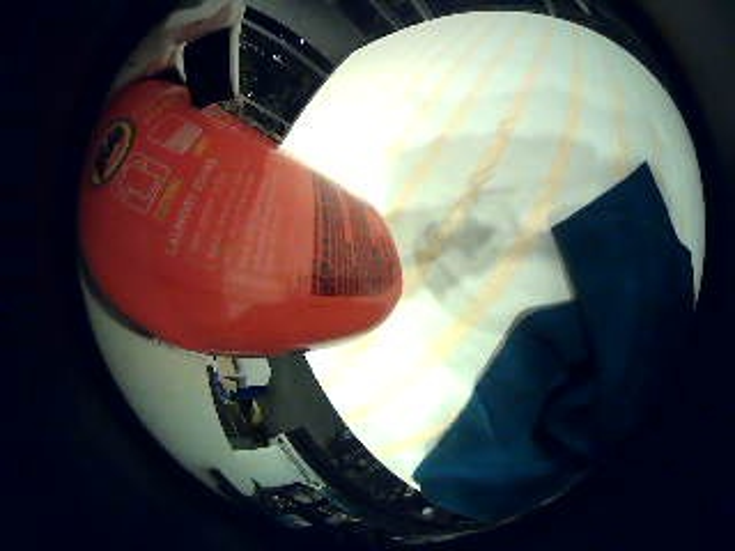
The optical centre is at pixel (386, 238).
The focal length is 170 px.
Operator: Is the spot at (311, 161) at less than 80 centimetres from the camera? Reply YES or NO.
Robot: YES
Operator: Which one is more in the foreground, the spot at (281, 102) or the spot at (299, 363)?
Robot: the spot at (299, 363)
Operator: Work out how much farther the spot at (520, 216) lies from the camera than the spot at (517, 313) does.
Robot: 2.0 centimetres
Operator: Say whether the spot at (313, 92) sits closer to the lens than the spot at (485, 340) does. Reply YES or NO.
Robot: NO
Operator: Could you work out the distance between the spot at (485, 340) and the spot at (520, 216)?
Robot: 11.2 centimetres
